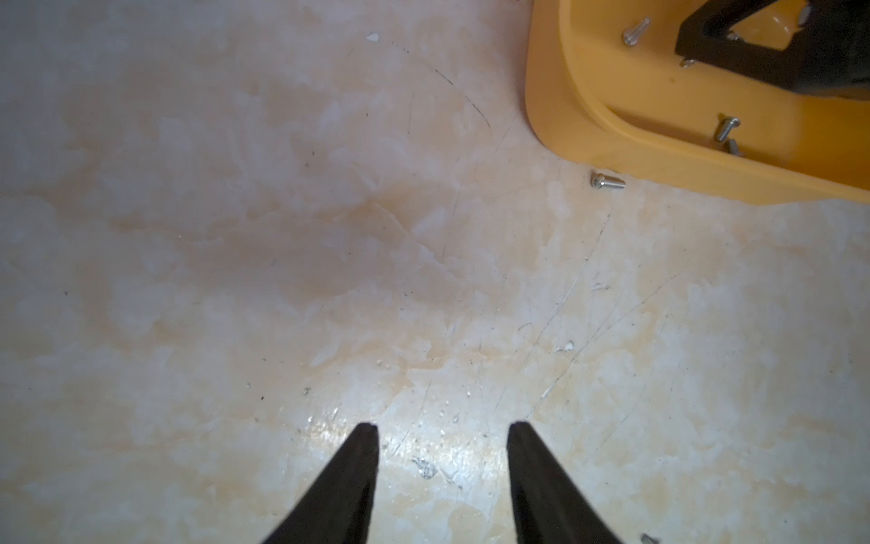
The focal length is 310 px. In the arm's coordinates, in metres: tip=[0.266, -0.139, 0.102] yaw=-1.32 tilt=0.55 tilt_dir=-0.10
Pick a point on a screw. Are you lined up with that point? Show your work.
Screw: pixel (632, 32)
Going straight down, the gripper lands at: (407, 363)
Offset right in the picture: about 0.153 m
Offset up in the picture: about 0.206 m
Picture right, in the arm's axes = (cos(yaw), sin(yaw)) = (cos(-1.32), sin(-1.32)) = (0.248, -0.969)
Picture up, in the arm's axes = (-sin(yaw), cos(yaw)) = (0.969, 0.248)
Move = offset right * picture right + offset up * picture up = 0.153 * (0.248, -0.969) + 0.206 * (0.969, 0.248) = (0.238, -0.097) m
New position = tip + move = (0.266, -0.139) + (0.238, -0.097) = (0.504, -0.236) m
Distance to move = sqrt(0.238^2 + (-0.097)^2) = 0.257 m
Lined up (within 0.02 m)? 0.257 >= 0.02, so no
